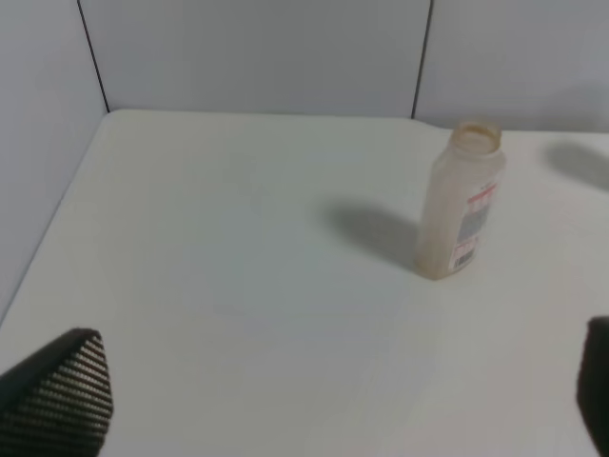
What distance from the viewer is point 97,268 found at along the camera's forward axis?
1.817ft

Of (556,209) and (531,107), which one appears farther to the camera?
(531,107)

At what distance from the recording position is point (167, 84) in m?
0.744

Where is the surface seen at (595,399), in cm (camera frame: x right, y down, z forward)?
(5.8, 3.4, 11.8)

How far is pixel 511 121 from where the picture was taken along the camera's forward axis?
781 mm

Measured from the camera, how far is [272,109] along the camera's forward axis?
0.768 m

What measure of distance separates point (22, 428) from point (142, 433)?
0.365 metres

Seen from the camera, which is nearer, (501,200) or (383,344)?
(383,344)

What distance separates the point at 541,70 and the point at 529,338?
1.249 feet

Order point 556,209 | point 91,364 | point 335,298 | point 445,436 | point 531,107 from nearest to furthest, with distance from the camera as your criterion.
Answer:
point 91,364 < point 445,436 < point 335,298 < point 556,209 < point 531,107

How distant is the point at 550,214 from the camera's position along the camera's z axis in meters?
0.643

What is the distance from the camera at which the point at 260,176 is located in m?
0.677

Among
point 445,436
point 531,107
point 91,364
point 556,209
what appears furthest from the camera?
point 531,107

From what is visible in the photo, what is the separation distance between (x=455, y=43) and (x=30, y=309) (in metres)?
0.550

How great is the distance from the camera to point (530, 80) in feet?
2.427

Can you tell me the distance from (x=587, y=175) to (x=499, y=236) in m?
0.180

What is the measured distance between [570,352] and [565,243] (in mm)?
148

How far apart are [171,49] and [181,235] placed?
0.258 m

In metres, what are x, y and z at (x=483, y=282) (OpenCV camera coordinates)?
(0.167, 0.049, 0.559)

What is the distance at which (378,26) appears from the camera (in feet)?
2.257

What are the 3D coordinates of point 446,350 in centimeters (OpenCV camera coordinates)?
(11.7, 10.2, 49.5)

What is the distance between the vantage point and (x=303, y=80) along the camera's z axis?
738mm

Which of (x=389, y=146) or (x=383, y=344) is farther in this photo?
(x=389, y=146)
